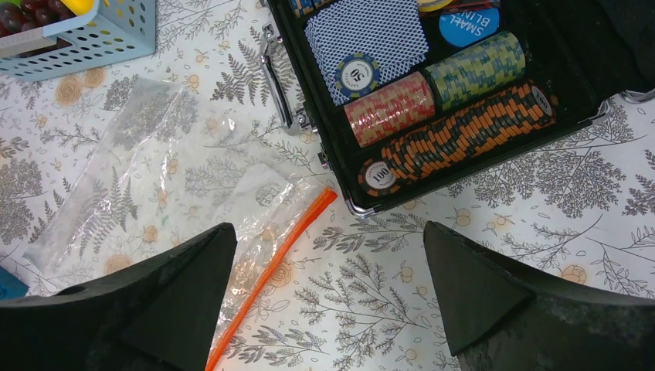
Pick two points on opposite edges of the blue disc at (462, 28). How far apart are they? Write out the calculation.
True span ≈ 4.7 cm
Endpoints: (441, 32), (498, 24)
Apparent span = √((498 − 441)² + (32 − 24)²) = 58 px
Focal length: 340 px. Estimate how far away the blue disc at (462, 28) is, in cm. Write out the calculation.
Depth = focal length × true span ÷ apparent span = 340 × 4.7 ÷ 58 = 27.6 cm
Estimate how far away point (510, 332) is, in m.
0.08
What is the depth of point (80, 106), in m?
0.40
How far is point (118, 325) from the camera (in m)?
0.07
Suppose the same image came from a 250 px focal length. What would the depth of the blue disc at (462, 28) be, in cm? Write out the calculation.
Depth = focal length × true span ÷ apparent span = 250 × 4.7 ÷ 58 = 20.3 cm
